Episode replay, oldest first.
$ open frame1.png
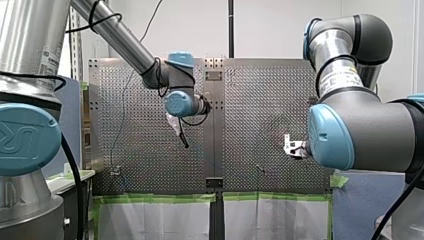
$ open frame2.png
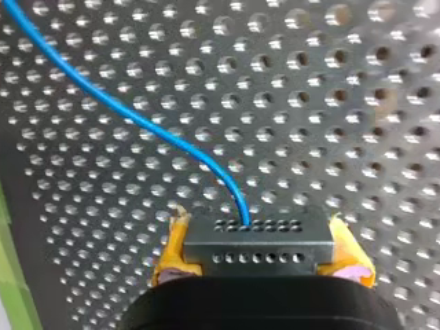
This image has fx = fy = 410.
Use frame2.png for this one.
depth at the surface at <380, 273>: 24.3 cm.
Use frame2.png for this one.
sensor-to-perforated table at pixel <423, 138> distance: 20.5 cm.
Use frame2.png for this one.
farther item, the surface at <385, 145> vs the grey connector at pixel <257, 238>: The surface at <385, 145>.
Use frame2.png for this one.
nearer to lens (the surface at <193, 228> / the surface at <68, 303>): The surface at <193, 228>.
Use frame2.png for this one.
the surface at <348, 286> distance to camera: 8.2 cm.
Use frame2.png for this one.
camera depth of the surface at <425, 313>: 24.2 cm.
